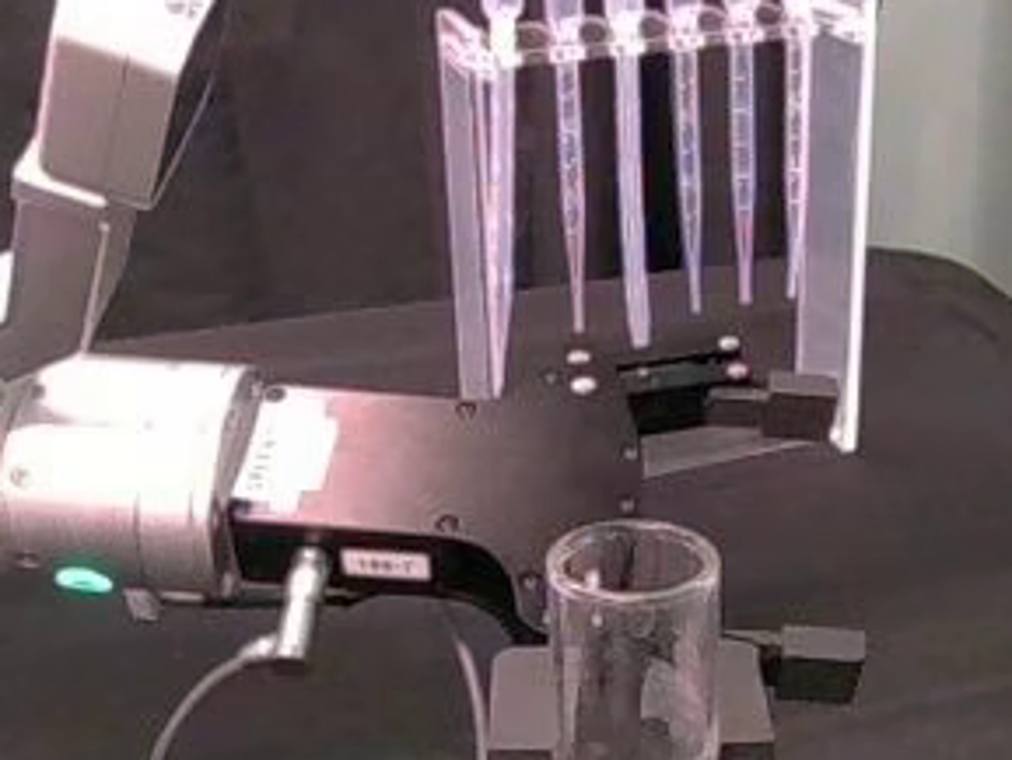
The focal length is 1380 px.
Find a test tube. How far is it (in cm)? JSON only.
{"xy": [635, 621], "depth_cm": 14.0}
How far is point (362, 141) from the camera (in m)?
1.214
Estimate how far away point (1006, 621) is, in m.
0.466
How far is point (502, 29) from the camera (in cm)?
48.7
